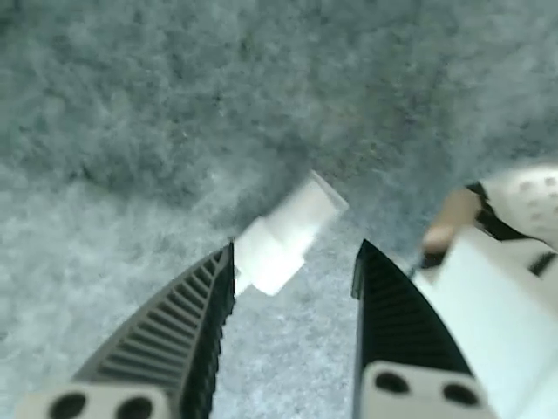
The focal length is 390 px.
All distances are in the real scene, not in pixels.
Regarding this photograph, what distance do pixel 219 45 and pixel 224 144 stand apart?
0.100 ft

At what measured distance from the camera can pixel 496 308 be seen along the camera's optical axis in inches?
4.68

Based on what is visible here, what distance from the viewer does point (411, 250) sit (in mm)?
175

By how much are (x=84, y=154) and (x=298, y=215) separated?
0.232 ft

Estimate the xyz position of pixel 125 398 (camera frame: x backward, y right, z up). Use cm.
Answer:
(-7.2, -2.8, -3.4)

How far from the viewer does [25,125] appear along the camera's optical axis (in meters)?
0.116

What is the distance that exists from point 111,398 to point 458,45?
0.148m

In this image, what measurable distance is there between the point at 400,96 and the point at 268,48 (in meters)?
0.051

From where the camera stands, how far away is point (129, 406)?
2.78 inches

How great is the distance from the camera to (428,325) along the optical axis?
93 millimetres

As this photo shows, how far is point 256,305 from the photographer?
166mm

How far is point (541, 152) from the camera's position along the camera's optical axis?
0.170 meters

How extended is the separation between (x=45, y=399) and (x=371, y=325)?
0.226 ft

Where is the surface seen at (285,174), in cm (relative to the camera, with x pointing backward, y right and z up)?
(-14.3, 0.3, 1.4)

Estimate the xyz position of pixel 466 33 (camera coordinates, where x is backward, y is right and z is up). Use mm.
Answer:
(-138, 66, 62)

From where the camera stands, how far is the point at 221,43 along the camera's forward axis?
0.119 metres

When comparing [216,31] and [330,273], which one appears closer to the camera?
[216,31]

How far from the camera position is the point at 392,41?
0.435 feet

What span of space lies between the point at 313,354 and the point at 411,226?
7.6 centimetres
